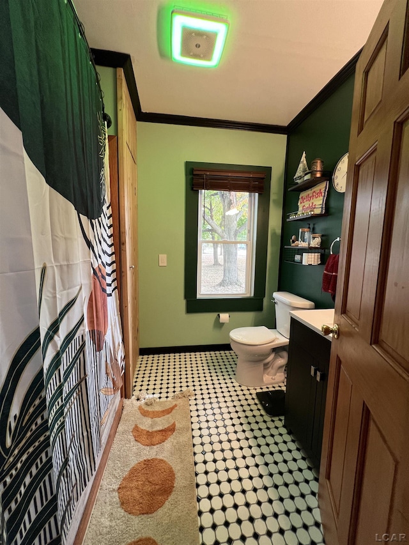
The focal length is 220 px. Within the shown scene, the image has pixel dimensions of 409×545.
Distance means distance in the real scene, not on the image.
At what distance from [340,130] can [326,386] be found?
1742 millimetres

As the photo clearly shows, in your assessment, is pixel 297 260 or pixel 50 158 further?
pixel 297 260

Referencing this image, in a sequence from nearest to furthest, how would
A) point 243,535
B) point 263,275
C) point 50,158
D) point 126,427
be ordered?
point 50,158
point 243,535
point 126,427
point 263,275

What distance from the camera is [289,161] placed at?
2.36 m

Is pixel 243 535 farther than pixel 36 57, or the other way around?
pixel 243 535

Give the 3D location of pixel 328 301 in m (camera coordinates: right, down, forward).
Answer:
(0.99, 0.24, 1.73)

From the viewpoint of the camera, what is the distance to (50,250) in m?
0.70

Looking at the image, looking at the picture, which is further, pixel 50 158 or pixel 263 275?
pixel 263 275

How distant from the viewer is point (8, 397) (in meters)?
0.50

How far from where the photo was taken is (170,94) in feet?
6.07

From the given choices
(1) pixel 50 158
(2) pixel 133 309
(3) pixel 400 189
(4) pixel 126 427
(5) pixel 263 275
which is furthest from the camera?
(5) pixel 263 275

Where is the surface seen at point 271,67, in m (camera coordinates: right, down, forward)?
(0.47, -1.45, 1.53)

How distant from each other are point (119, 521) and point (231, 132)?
2.99 metres

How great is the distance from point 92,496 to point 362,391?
1310 millimetres

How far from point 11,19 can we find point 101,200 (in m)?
0.73

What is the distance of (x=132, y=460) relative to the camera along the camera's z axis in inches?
49.8

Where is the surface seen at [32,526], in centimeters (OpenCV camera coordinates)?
(-45, 67, 57)

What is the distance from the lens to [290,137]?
234 cm

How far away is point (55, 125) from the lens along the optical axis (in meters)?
0.72

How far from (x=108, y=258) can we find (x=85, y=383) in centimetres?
69

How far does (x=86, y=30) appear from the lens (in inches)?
50.7

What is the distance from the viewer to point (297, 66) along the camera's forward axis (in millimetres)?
1519

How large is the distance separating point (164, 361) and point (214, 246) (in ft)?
4.58
